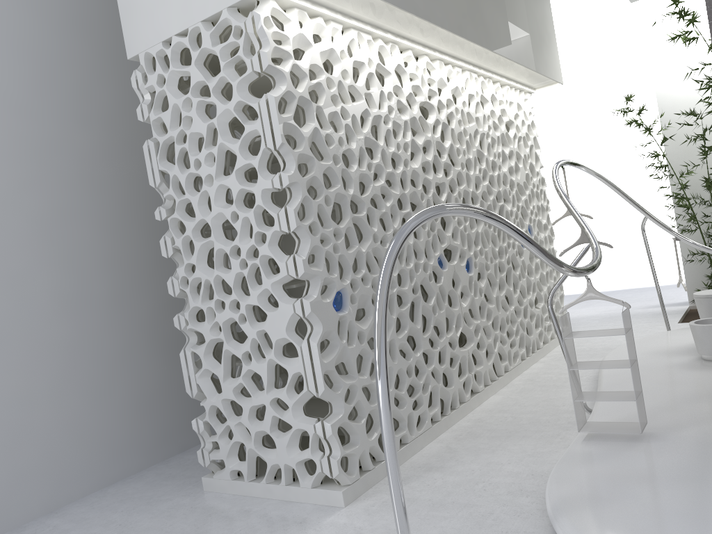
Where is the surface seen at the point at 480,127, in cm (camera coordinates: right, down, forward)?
(127, -142, 628)

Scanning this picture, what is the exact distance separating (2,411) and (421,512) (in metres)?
3.00

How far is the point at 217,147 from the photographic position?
3.95 metres

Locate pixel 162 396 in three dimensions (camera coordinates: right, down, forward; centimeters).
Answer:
(-170, 114, 542)

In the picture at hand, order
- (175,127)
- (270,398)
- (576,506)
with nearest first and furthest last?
(576,506)
(270,398)
(175,127)

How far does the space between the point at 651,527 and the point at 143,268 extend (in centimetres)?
435

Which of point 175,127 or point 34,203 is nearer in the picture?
point 175,127

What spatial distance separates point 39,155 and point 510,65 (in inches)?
179

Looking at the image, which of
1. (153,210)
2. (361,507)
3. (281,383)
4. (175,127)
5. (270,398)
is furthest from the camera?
(153,210)

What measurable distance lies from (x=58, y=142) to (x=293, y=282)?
7.54 feet

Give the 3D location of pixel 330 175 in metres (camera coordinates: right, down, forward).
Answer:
(-0.17, -0.60, 4.07)

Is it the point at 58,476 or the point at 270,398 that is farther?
the point at 58,476

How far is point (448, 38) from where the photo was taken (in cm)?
523

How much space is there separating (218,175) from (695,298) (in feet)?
14.3

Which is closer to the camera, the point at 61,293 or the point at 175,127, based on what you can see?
the point at 175,127

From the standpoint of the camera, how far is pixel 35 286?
4633mm

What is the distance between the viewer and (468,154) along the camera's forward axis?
599 cm

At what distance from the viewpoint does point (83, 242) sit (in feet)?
16.4

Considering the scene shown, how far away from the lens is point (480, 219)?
292cm

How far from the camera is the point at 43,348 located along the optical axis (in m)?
4.62

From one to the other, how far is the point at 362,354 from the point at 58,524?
240 centimetres

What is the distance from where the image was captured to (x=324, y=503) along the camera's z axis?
379cm

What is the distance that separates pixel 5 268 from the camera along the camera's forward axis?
4.47 meters
